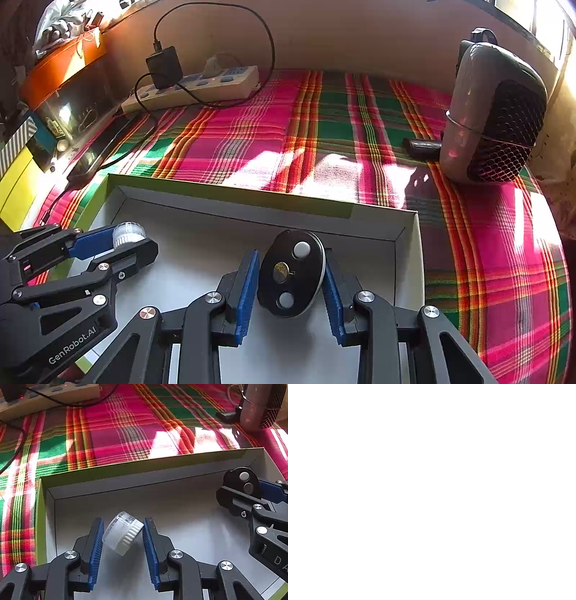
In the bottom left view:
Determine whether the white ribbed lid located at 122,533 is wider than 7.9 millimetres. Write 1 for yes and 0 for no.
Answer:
1
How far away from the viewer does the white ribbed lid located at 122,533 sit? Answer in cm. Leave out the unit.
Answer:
10.0
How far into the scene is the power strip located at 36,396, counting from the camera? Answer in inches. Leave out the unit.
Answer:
8.8
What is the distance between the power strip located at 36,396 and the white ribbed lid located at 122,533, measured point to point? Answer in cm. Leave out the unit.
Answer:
25.5
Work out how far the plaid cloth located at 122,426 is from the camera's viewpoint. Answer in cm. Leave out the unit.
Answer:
20.9
